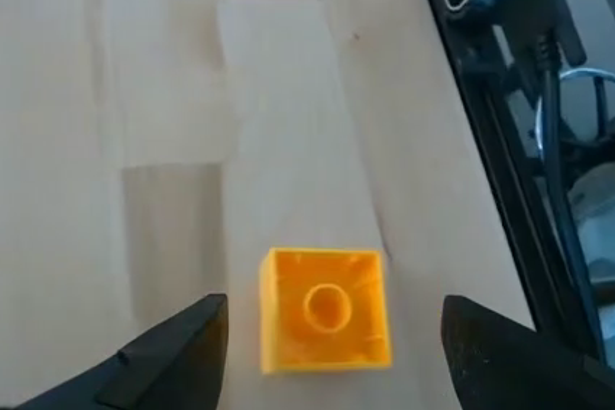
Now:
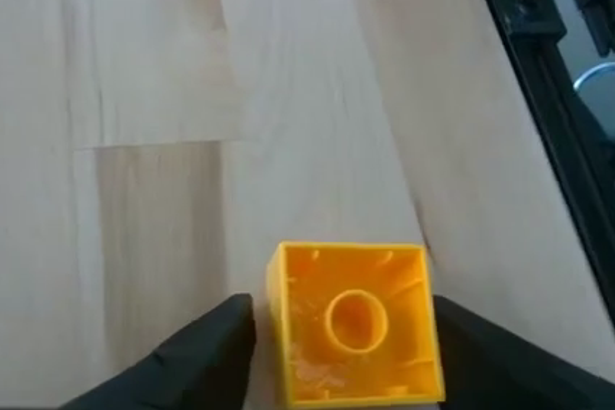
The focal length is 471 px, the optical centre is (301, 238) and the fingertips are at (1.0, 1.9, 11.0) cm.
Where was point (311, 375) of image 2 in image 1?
[293, 347]
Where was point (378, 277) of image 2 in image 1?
[345, 274]
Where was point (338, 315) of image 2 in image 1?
[314, 303]
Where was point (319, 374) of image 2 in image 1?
[299, 346]
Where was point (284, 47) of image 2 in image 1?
[273, 84]
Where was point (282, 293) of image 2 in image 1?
[272, 287]
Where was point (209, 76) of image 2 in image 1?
[211, 109]
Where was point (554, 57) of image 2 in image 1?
[498, 92]
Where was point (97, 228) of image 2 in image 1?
[125, 233]
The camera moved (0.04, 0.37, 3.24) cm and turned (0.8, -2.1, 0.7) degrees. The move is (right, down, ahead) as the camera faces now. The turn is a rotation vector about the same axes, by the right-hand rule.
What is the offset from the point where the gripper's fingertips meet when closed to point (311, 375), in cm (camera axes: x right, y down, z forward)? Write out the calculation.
In image 1: (293, 347)
Lens distortion: small
Without the rotation = (293, 347) rotated by (-0.8, 2.1, -0.7) degrees = (312, 354)
Shift in y = 354 − 375 = -21 px
Pixels from centre = 354 − 238 = 116 px
Depth = (focal length × move down − pixels from centre × move ahead) ÷ shift = (471 × 0.37 − 116 × 3.24) ÷ (-21) = (174.27 − 375.84) ÷ (-21) = -201.57 ÷ (-21) = 9.6 cm
Right of the camera = (x − centre x) × depth ÷ focal length = (311 − 301) × 9.6 ÷ 471 = 0.2 cm
Down from the camera = (y − centre y) × depth ÷ focal length = (375 − 238) × 9.6 ÷ 471 = 2.8 cm
From the fingertips = (right, down, depth) − fingertips = (0.2, 2.8, 9.6) − (1.0, 1.9, 11.0) = (-0.8, 0.9, -1.4) cm
Is that point where the fingertips would close? yes
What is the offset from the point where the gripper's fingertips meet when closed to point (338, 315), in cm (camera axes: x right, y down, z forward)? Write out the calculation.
In image 1: (314, 303)
Lens distortion: small
Without the rotation = (314, 303) rotated by (-0.8, 2.1, -0.7) degrees = (332, 310)
Shift in x = 332 − 338 = -6 px, too small to triangulate
Estimated depth ≈ 9.7 cm
Right of the camera = (x − centre x) × depth ÷ focal length = (338 − 301) × 9.7 ÷ 471 = 0.8 cm
Down from the camera = (y − centre y) × depth ÷ focal length = (315 − 238) × 9.7 ÷ 471 = 1.6 cm
From the fingertips = (right, down, depth) − fingertips = (0.8, 1.6, 9.7) − (1.0, 1.9, 11.0) = (-0.2, -0.3, -1.3) cm
Is that point where the fingertips would close? yes
